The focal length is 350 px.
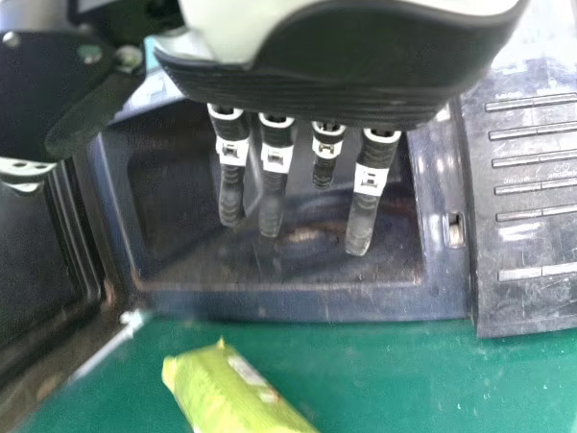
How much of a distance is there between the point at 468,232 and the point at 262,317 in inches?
7.07

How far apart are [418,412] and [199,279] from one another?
0.220 m

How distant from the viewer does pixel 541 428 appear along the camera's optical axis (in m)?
0.129

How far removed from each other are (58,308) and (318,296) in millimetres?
230

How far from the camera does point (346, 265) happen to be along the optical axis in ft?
0.922

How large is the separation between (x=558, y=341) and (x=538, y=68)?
0.172 m

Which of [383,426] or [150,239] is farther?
[150,239]

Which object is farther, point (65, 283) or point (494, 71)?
point (65, 283)

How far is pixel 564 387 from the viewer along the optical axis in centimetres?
14.4

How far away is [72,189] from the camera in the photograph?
0.295 meters

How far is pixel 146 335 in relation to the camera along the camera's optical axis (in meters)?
0.313

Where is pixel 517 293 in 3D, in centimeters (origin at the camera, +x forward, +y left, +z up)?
(18.6, -14.1, -5.0)

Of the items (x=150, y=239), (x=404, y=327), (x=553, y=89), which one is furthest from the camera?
(x=150, y=239)

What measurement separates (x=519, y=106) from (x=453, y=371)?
16.3cm

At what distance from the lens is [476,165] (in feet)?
0.596

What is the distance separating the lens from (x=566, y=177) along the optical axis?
6.30 inches

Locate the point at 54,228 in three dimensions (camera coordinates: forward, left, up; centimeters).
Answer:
(27.8, 21.4, -1.5)

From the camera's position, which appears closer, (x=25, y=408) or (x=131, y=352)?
(x=25, y=408)

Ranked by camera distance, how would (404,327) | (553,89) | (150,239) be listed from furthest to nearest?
(150,239)
(404,327)
(553,89)

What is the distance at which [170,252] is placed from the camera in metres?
0.348

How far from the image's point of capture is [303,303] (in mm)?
277

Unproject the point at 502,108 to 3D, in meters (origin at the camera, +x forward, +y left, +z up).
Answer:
(0.167, -0.120, 0.059)

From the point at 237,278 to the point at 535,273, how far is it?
0.761 feet
